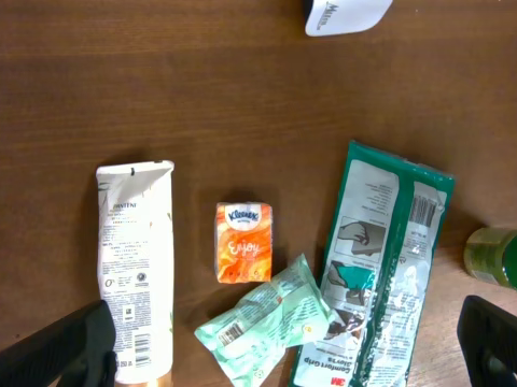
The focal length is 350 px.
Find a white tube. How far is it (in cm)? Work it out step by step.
Pixel: (135, 186)
Edges: (98, 272), (172, 272)
Apparent size = 172 - 98 = 74 px
Actual size ~ 6.1 cm
Depth = focal length * actual size / apparent size = 350 * 6.1 / 74 = 28.9 cm
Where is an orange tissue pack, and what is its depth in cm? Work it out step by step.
Pixel: (242, 218)
Edges: (243, 203), (243, 282)
Apparent size = 282 - 203 = 79 px
Actual size ~ 7.5 cm
Depth = focal length * actual size / apparent size = 350 * 7.5 / 79 = 33.2 cm
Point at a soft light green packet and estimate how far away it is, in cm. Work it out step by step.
Pixel: (279, 318)
Edges: (218, 363), (319, 292)
Apparent size = sqrt((319 - 218)**2 + (363 - 292)**2) = 123 px
Actual size ~ 11.8 cm
Depth = focal length * actual size / apparent size = 350 * 11.8 / 123 = 33.6 cm
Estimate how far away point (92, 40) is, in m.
0.331
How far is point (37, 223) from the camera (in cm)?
31.4
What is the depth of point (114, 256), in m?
0.298
